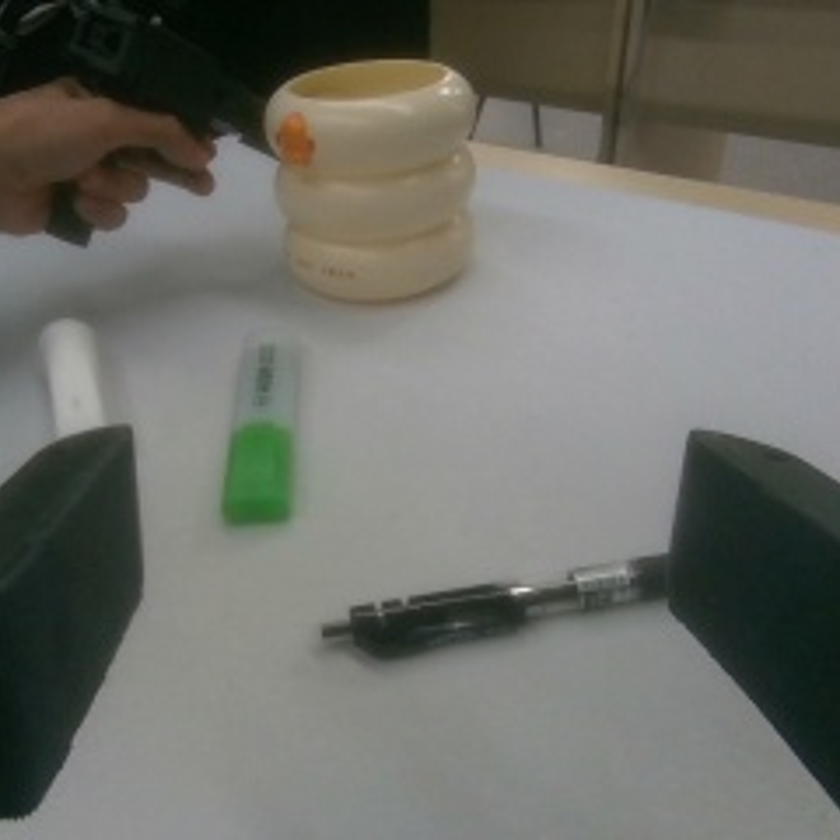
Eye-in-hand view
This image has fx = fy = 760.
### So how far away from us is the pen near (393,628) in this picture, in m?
around 0.216 m

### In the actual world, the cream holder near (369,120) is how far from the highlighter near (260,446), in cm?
around 15.8 cm

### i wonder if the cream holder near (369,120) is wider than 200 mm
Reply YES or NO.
NO

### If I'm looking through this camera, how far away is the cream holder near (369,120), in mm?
around 336 mm

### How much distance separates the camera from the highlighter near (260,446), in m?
around 0.282 m

